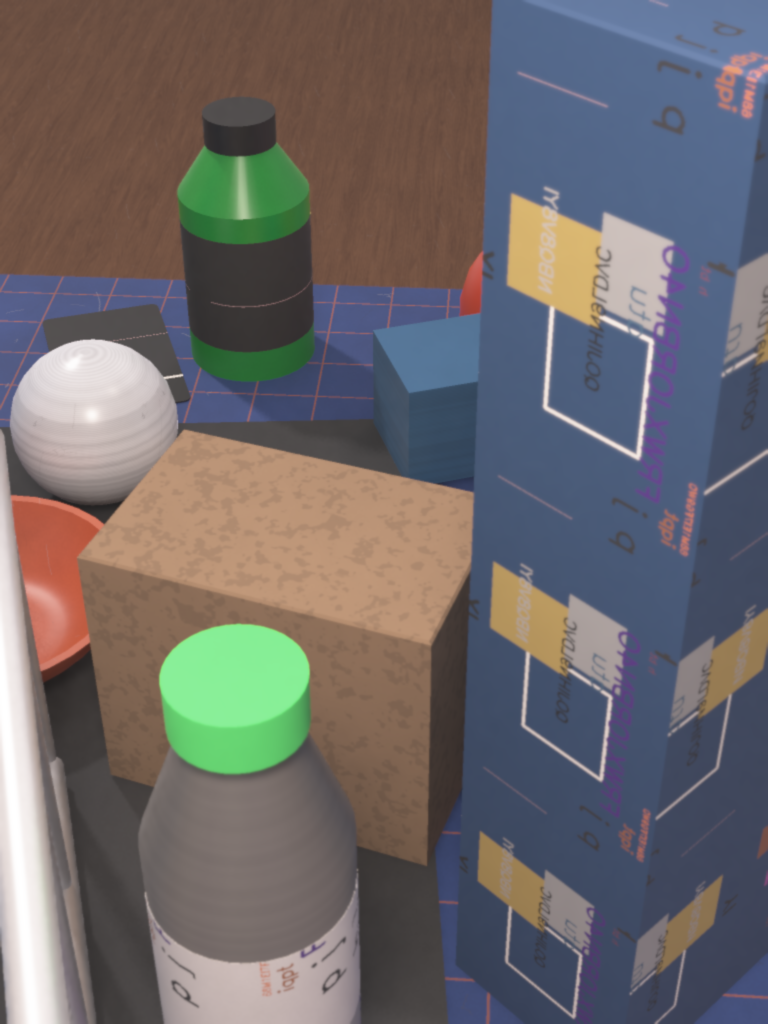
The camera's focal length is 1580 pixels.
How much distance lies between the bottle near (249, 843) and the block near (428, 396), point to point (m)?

About 0.304 m

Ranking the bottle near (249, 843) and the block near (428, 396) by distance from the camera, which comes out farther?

The block

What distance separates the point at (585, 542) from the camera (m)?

About 0.326 m

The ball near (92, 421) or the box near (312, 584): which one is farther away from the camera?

The ball

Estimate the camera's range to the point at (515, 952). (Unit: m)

About 0.421 m

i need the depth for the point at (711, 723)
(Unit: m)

About 0.347 m

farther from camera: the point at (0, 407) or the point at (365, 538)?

The point at (0, 407)

